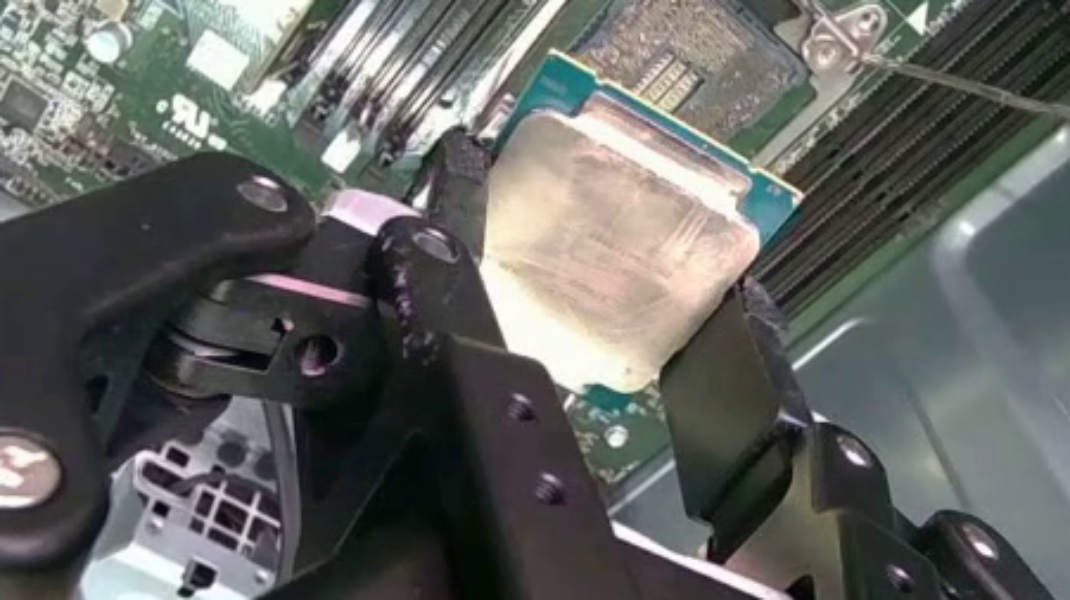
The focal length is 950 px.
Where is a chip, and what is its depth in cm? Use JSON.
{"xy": [620, 224], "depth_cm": 14.2}
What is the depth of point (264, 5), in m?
0.24
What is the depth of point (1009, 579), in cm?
10.7
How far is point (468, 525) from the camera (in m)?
0.07
